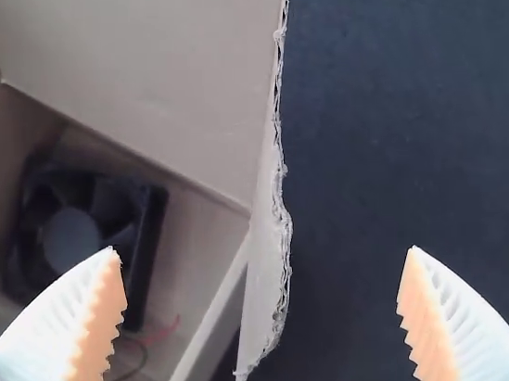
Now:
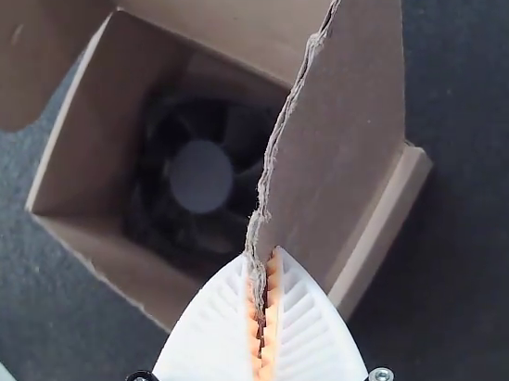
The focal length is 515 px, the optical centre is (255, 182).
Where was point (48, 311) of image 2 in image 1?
out of view
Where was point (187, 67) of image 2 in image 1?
[61, 138]
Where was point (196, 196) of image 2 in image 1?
[66, 260]
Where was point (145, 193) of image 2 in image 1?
[22, 256]
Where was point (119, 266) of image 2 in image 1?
[0, 322]
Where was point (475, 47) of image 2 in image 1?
[332, 121]
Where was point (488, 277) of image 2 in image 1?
[345, 337]
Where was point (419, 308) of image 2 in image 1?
[278, 366]
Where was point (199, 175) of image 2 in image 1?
[69, 242]
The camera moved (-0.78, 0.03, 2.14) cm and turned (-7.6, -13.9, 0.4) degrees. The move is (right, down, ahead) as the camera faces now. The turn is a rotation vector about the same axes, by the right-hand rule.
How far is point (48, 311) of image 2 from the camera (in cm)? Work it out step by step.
Same point in image 1: out of view, so can't triangulate
Depth by eye ≈ 36.9 cm
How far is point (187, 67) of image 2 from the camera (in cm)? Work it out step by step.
Same point in image 1: (61, 138)
Lens distortion: too large to triangulate
Depth by eye ≈ 32.6 cm
